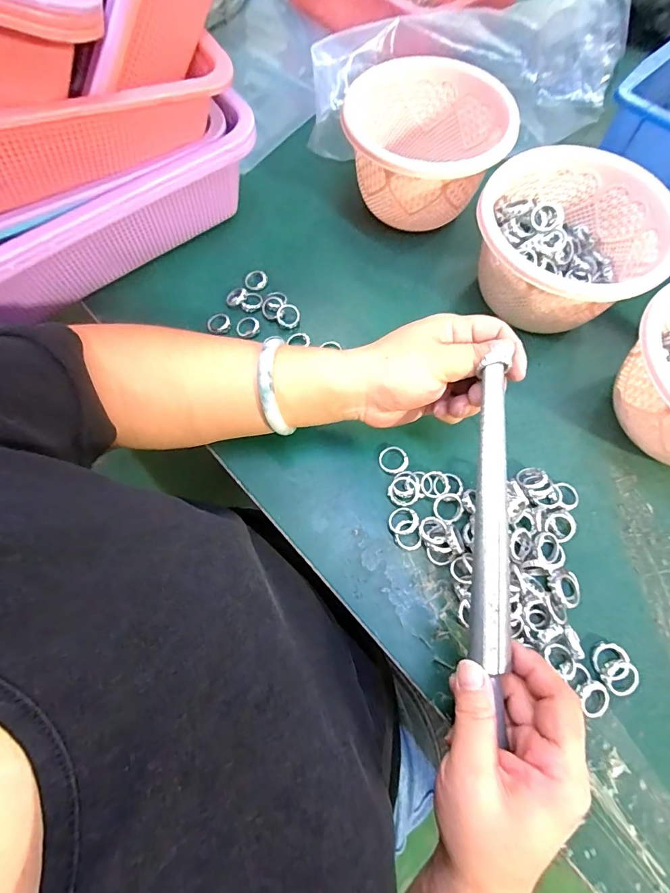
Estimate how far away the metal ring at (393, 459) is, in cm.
33.0
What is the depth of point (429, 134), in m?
0.35
